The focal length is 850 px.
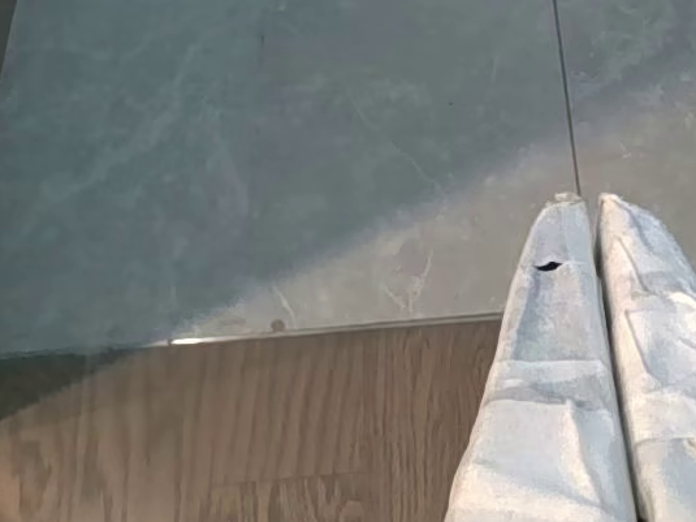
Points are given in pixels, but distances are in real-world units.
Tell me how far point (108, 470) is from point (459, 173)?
1.321 feet

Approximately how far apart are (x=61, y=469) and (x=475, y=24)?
57.7cm

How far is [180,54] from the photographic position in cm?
94.6

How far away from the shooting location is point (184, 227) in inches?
33.38

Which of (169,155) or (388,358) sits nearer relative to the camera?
(388,358)

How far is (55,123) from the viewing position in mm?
933

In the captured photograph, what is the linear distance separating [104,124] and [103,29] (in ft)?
0.42

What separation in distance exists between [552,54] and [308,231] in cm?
30.9

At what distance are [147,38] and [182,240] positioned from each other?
255 millimetres

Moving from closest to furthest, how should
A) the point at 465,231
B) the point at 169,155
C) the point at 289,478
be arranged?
1. the point at 289,478
2. the point at 465,231
3. the point at 169,155

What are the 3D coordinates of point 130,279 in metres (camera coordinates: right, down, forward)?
(-0.194, 0.017, 0.834)

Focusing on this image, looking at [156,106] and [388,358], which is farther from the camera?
[156,106]

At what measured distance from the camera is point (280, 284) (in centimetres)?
80.1

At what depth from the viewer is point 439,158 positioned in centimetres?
82.9

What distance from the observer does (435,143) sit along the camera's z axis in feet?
2.75

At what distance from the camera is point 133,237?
854 millimetres

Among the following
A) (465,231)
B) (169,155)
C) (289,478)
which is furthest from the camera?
(169,155)

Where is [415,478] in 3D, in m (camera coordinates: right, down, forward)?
(0.056, 0.178, 0.699)

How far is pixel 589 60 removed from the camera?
2.780 ft

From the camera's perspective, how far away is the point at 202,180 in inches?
34.19

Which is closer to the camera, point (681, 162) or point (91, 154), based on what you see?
point (681, 162)

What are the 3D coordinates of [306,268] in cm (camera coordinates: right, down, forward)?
(-3.6, 0.7, 80.2)

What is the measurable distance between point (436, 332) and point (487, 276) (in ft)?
0.23
